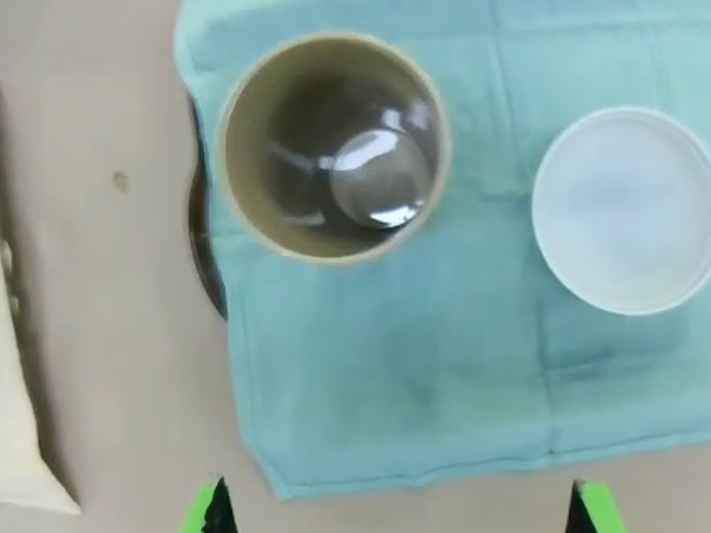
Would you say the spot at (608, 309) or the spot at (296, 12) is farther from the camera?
the spot at (296, 12)
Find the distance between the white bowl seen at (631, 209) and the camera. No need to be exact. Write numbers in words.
thirteen inches
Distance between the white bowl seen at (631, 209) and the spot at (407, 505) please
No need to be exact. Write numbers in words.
ten inches
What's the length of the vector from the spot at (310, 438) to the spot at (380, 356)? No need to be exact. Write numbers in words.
three inches
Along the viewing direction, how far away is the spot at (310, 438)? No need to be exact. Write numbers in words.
fifteen inches
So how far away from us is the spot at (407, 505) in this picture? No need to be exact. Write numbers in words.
sixteen inches
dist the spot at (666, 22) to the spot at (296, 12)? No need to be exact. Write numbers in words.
nine inches
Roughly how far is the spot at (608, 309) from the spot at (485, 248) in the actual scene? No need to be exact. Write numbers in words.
three inches
